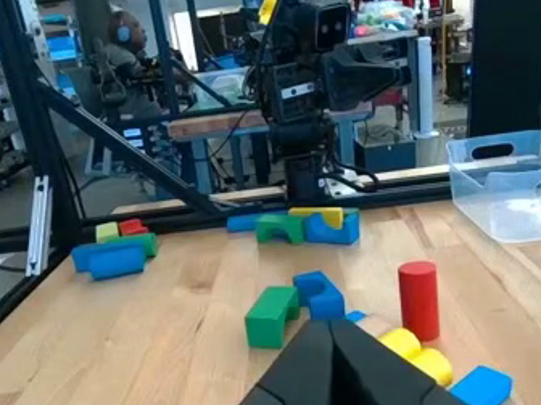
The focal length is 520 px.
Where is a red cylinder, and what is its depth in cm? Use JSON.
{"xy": [417, 272], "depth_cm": 39.9}
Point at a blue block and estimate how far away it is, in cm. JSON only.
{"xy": [482, 389], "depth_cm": 33.6}
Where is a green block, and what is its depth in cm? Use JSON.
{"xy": [277, 307], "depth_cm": 44.7}
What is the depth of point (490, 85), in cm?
339.2
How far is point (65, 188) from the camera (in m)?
0.760
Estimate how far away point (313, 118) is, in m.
0.695
